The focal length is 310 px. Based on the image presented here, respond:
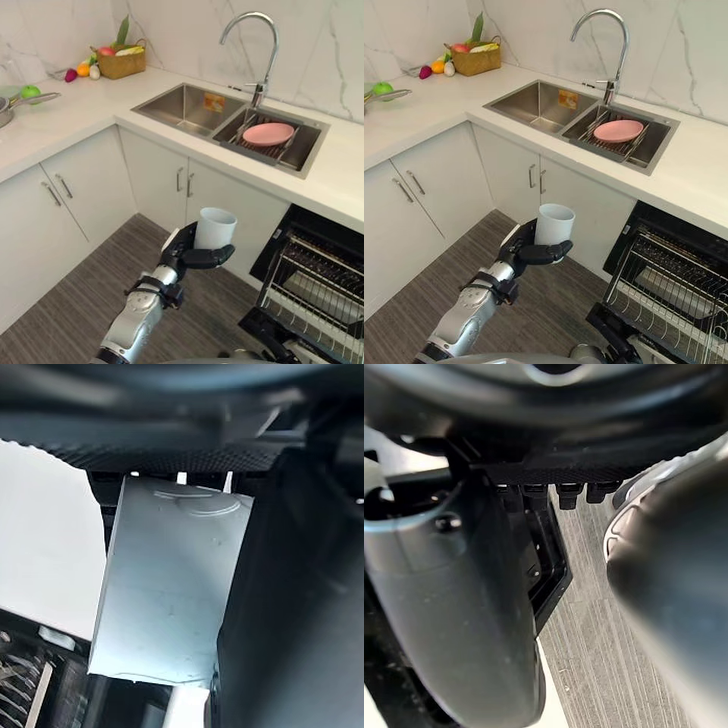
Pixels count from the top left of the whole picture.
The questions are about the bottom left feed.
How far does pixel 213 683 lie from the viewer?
88mm

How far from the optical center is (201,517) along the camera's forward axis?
0.320 feet

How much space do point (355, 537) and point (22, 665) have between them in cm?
56.2

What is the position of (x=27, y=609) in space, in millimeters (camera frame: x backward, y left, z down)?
(-511, 257, 107)

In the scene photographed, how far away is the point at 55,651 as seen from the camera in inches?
19.20

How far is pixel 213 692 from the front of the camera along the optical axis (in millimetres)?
86

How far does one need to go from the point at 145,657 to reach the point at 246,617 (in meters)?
0.04

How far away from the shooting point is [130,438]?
5.8 centimetres

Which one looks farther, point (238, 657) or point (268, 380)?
point (238, 657)

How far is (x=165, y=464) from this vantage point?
0.306ft

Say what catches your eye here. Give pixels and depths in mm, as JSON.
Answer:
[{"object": "cup", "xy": [169, 590], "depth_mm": 94}]

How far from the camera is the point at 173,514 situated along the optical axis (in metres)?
0.10

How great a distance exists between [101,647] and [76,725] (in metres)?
0.46

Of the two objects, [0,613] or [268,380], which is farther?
[0,613]

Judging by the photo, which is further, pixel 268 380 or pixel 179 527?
pixel 179 527

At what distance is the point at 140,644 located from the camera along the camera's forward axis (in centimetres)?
9.3

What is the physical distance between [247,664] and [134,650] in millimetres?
42

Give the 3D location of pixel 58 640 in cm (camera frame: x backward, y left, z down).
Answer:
(-48.9, 19.8, 15.3)
